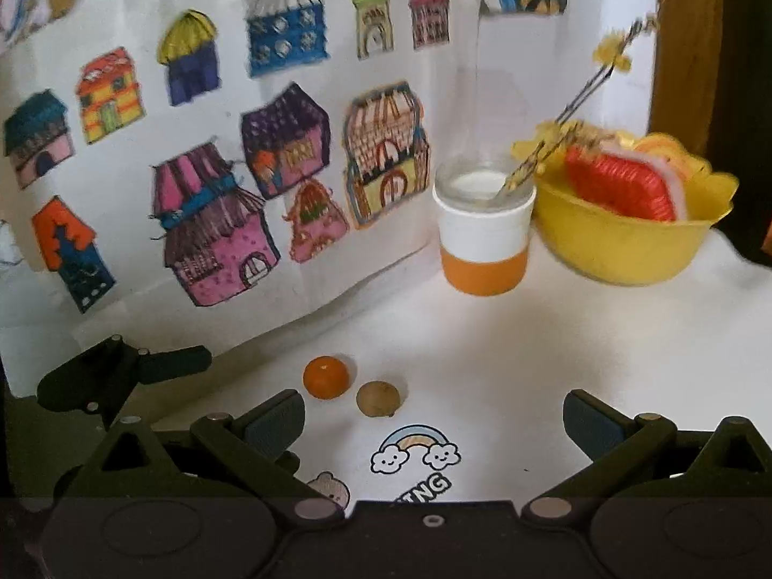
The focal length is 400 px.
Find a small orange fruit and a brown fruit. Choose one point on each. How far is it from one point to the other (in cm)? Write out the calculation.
Small orange fruit: at (326, 380), depth ≈ 27.4 cm
Brown fruit: at (380, 400), depth ≈ 26.0 cm
Gap across the image ≈ 4.1 cm
Depth gap = 27.4 - 26.0 = 1.4 cm
Total distance = √(gap across the image² + depth gap²) = √(4.1² + 1.4²) = 4.3 cm
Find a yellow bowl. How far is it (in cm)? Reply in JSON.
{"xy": [615, 249], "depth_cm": 30.3}
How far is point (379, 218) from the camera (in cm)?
31.1
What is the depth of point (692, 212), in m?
0.33
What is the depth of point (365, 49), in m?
0.23
